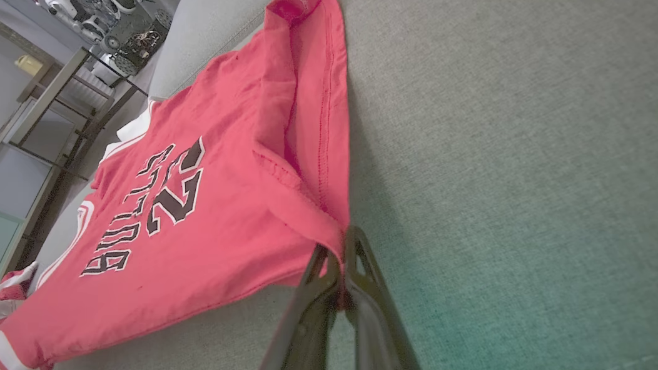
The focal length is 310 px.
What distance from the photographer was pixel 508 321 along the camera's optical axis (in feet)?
0.382

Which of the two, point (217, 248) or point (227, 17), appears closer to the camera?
point (217, 248)

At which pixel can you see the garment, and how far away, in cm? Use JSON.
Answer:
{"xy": [206, 200], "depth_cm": 22.5}

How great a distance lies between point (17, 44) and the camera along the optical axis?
272.0 cm

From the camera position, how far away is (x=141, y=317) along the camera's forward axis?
174 mm

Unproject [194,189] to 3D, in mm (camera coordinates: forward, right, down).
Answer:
(246, -106, 4)

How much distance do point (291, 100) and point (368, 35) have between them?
77mm

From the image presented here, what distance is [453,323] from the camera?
12.7 centimetres

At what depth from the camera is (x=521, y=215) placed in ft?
0.418

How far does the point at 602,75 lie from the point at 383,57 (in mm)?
124

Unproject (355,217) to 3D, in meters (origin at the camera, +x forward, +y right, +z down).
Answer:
(0.171, 0.015, 0.018)

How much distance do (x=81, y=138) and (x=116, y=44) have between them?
94.9 cm

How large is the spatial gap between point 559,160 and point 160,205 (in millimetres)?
285

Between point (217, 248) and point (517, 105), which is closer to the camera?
point (517, 105)

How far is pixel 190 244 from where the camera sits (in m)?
0.207

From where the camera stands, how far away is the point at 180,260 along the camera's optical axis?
0.200m

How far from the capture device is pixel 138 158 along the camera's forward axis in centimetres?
38.6

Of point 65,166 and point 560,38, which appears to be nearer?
point 560,38
